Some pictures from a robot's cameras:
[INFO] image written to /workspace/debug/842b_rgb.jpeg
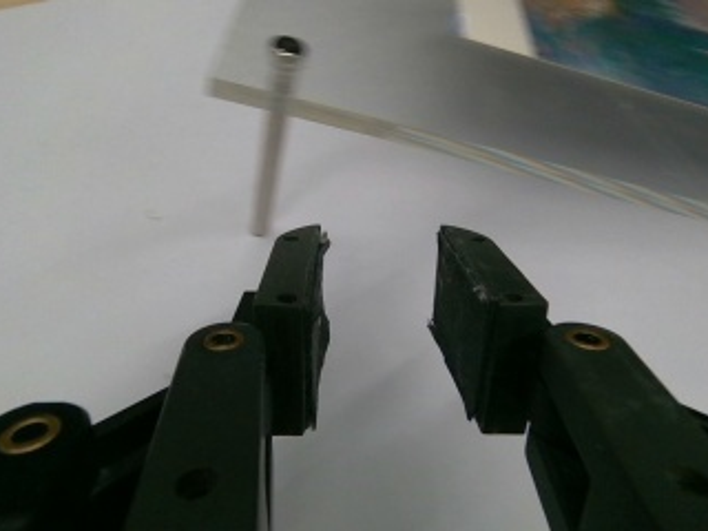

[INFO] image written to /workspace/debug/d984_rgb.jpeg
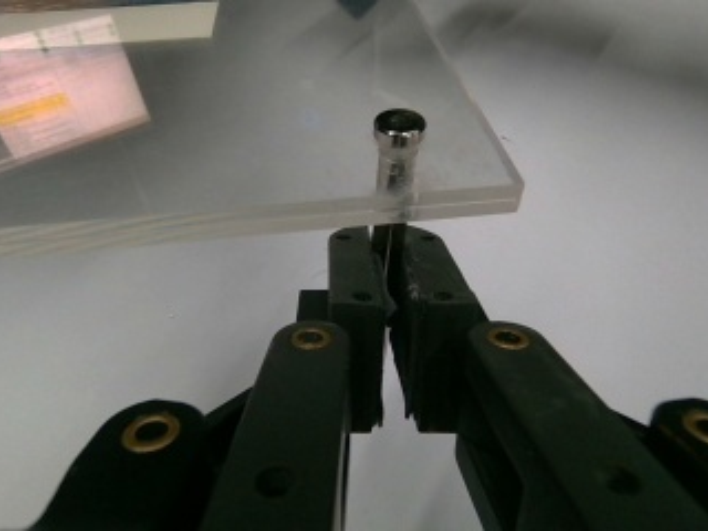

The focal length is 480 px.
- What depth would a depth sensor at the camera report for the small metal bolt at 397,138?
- The distance between the lens and the small metal bolt at 397,138 is 0.092 metres.
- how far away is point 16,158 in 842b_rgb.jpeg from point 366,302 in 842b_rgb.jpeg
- Point 366,302 in 842b_rgb.jpeg and point 16,158 in 842b_rgb.jpeg sit about 0.143 metres from each other.
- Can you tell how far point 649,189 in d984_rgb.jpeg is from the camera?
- Point 649,189 in d984_rgb.jpeg is at a depth of 0.199 metres.
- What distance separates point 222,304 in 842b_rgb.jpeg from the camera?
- Point 222,304 in 842b_rgb.jpeg has a depth from the camera of 0.147 metres.
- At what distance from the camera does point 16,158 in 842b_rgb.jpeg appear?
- The range from the camera to point 16,158 in 842b_rgb.jpeg is 0.178 metres.
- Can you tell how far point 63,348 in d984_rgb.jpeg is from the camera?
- From the lens, point 63,348 in d984_rgb.jpeg is about 0.138 metres away.
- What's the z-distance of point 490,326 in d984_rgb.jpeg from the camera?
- Seen from the camera, point 490,326 in d984_rgb.jpeg lies at a depth of 0.076 metres.
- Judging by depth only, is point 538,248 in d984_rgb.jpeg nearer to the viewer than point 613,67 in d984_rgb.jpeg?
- Yes.
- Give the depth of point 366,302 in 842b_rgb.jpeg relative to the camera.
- The camera is separated from point 366,302 in 842b_rgb.jpeg by 0.151 metres.
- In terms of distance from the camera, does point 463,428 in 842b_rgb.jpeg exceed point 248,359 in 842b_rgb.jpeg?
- Yes.
